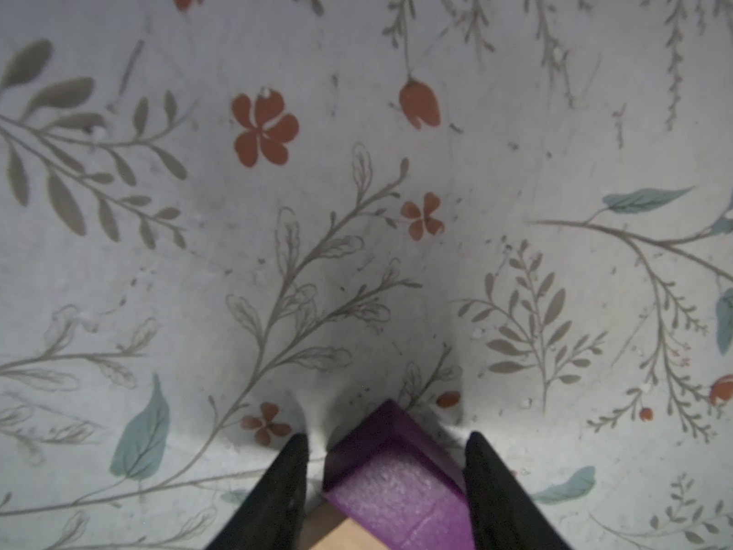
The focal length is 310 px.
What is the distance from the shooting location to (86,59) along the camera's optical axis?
2.82 inches

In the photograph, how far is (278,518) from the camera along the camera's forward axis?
0.07 meters

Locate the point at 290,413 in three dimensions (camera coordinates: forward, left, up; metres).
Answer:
(0.096, 0.023, -0.040)

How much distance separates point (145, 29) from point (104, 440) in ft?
0.34

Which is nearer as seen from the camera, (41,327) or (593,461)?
(41,327)

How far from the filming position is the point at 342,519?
0.305 ft

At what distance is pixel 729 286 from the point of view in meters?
0.09

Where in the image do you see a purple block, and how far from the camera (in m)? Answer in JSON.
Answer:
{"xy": [397, 480], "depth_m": 0.086}

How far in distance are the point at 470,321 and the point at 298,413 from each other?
2.32 inches

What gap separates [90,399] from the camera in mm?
92

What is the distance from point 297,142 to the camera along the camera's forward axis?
0.08 m

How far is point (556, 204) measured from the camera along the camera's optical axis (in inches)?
3.32

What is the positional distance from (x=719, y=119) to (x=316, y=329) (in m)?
0.13

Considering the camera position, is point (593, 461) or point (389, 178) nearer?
point (389, 178)

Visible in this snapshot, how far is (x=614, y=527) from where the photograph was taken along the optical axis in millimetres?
117

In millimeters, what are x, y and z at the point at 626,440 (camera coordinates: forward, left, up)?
(107, -94, -56)
